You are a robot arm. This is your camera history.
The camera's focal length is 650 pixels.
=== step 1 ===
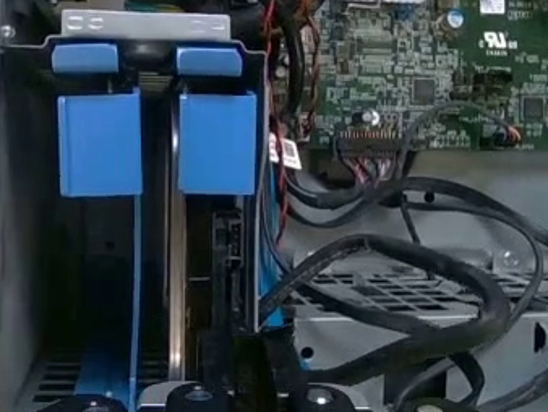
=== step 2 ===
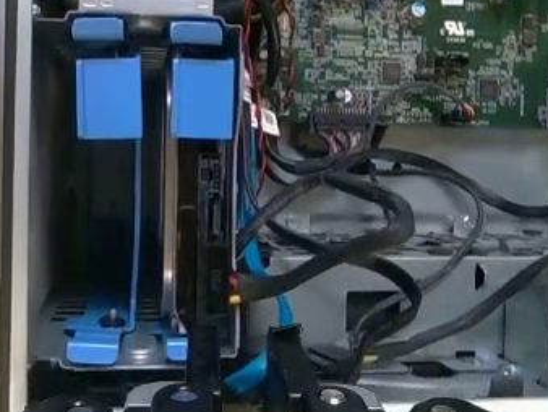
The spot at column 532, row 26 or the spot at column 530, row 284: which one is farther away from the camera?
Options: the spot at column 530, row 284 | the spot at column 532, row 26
the spot at column 532, row 26

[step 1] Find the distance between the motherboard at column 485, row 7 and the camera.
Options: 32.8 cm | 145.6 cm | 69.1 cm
32.8 cm

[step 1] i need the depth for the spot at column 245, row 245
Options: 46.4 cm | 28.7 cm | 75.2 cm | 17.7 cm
17.7 cm

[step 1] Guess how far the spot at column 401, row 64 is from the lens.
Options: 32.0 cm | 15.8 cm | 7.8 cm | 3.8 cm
32.0 cm

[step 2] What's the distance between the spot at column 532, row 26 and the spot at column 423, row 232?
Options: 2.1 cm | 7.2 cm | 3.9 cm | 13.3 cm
13.3 cm

